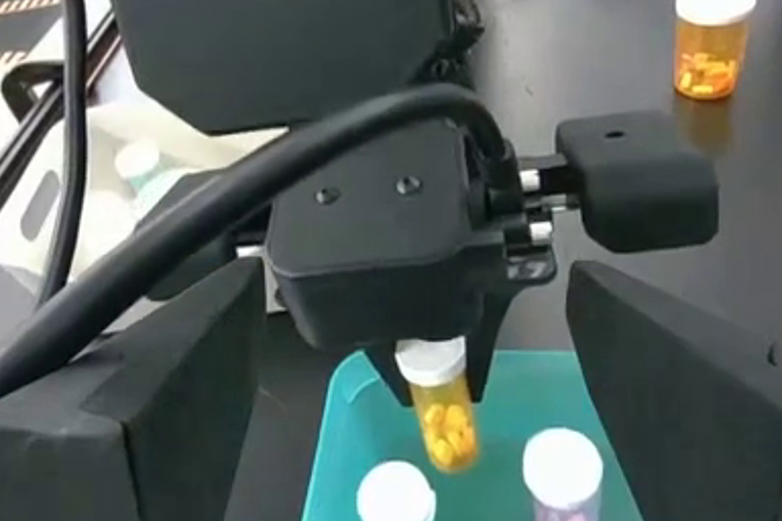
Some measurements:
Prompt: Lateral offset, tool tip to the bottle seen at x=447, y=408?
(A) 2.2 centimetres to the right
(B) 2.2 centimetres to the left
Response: (A) 2.2 centimetres to the right

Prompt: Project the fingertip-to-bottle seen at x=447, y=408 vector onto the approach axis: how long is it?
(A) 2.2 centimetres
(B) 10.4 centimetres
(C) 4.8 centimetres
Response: (B) 10.4 centimetres

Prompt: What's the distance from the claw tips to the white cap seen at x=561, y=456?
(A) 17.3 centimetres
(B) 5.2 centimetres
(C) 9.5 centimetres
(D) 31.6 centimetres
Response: (A) 17.3 centimetres

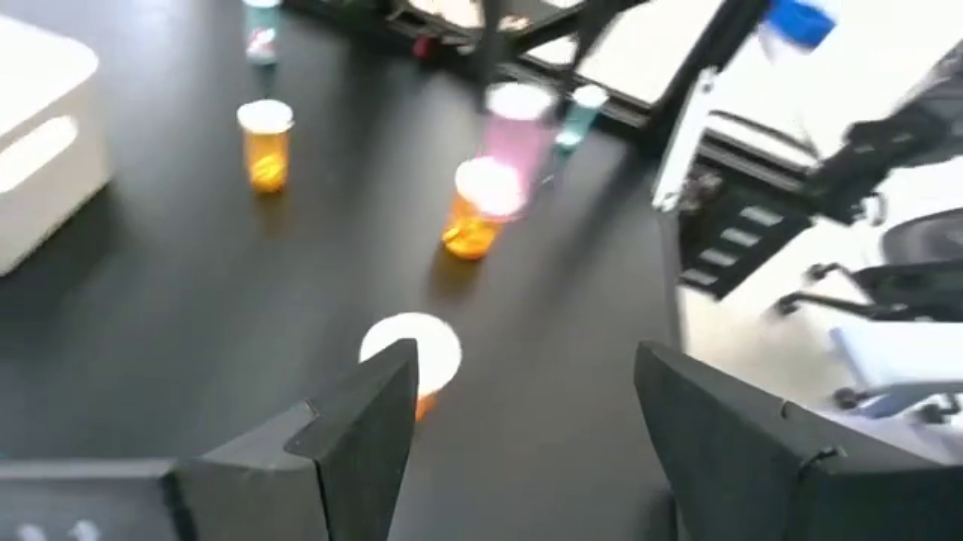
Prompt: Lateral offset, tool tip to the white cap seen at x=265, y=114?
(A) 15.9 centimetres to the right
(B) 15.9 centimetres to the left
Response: (B) 15.9 centimetres to the left

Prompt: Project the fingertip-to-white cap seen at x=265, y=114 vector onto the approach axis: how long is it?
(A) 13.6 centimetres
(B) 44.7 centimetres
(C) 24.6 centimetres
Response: (C) 24.6 centimetres

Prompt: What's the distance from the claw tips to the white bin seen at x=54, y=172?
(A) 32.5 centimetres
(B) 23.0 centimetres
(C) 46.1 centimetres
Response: (A) 32.5 centimetres

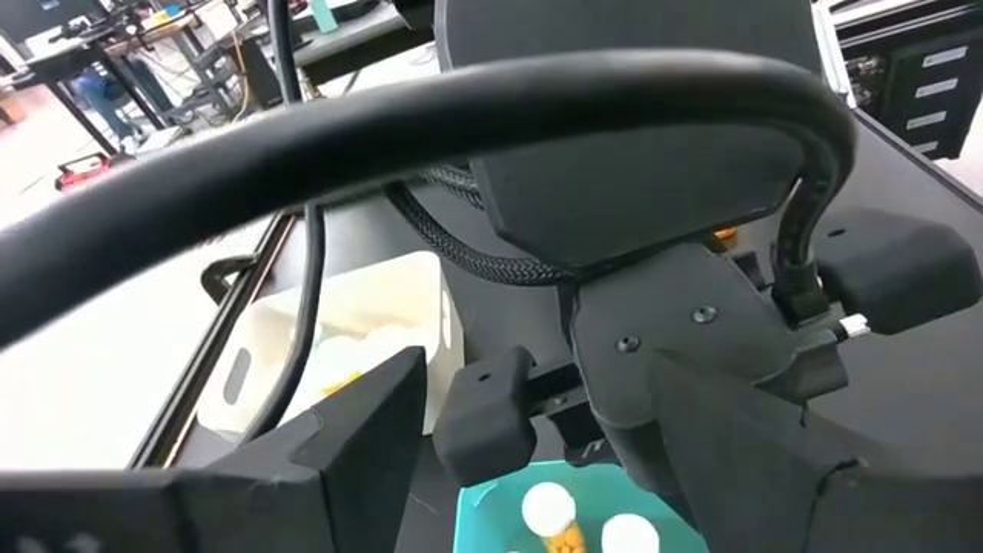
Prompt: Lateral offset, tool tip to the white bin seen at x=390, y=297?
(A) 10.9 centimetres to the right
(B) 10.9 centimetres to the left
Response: (B) 10.9 centimetres to the left

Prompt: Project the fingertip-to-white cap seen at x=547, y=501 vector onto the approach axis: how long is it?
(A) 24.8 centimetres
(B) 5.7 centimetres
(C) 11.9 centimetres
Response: (C) 11.9 centimetres

